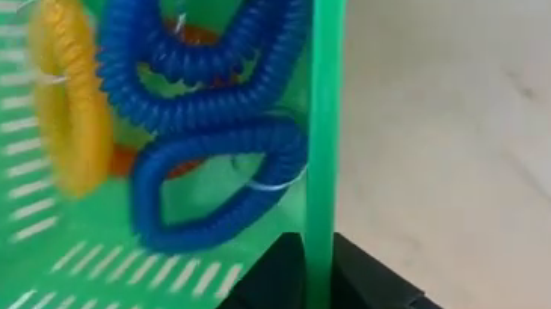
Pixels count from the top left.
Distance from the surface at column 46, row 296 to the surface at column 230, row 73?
9.3 centimeters
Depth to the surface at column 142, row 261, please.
16.7 centimeters
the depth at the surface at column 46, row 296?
15.0 centimeters
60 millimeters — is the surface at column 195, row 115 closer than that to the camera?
No
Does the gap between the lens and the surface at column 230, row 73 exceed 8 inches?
No
